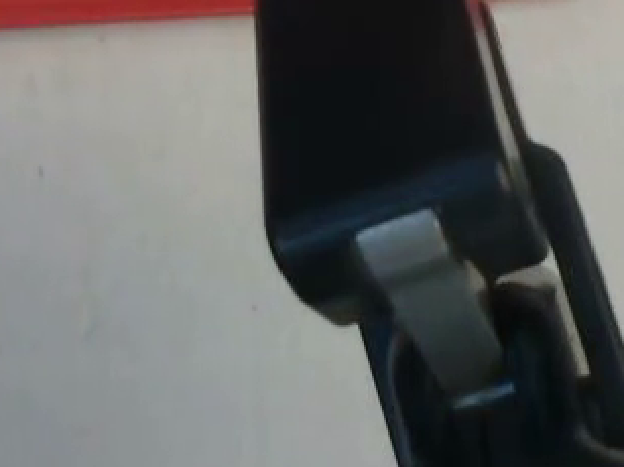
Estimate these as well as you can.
Estimate the distance from the camera to the point at <108, 356>.
24.4 inches
For the log: distance between the point at <80, 388> and the point at <181, 204>?
4.3 inches
Depth of the point at <181, 204> from the viewer?
23.7 inches
please estimate depth for the point at <37, 11>
22.0 inches
please estimate depth for the point at <153, 157>
23.3 inches
I want to know how far the point at <51, 51> is from the camera.
22.5 inches
How far into the scene is the point at <80, 388>, counting from the camera?
24.6 inches
How long would a straight line from the point at <153, 157> to the point at <222, 139> be?
1.3 inches
